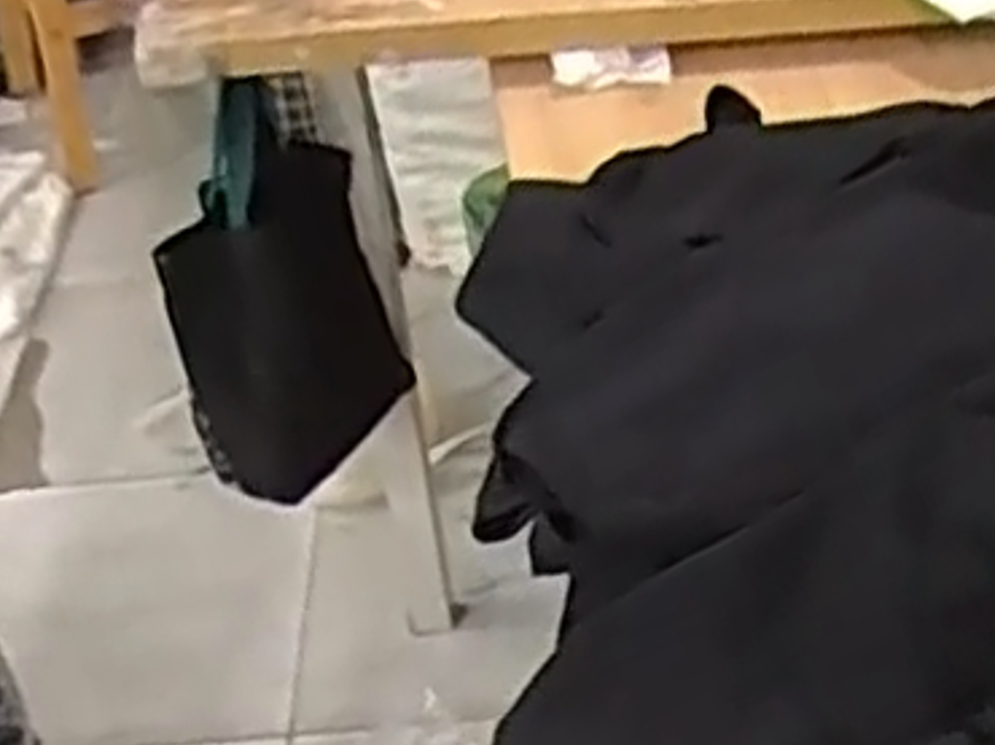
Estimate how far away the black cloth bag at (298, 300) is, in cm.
140.4
